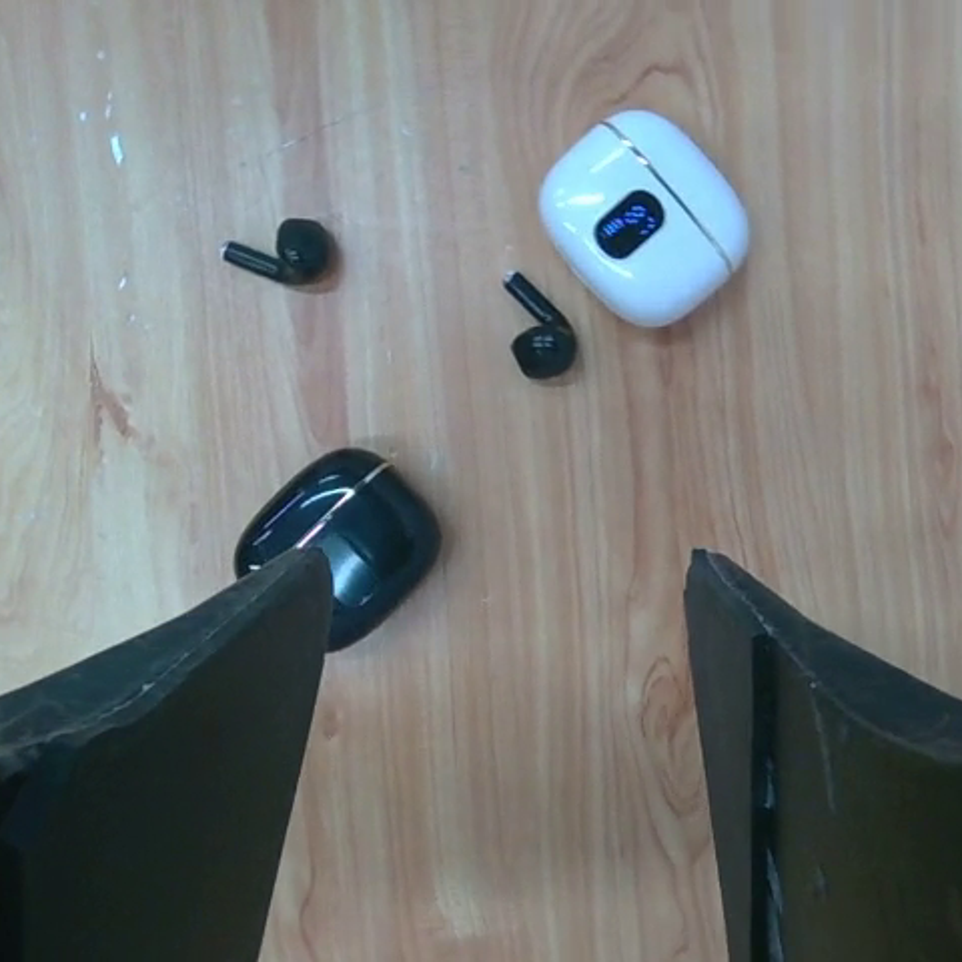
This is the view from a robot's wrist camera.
> Any idea how wide the white charging case at pixel [642, 209] is?
52 mm.
> Could you work out the distance between the white charging case at pixel [642, 209] and the glossy black charging case at pixel [347, 510]?
109 mm.
> Give the depth of the white charging case at pixel [642, 209] relative to the camera.
220 mm.
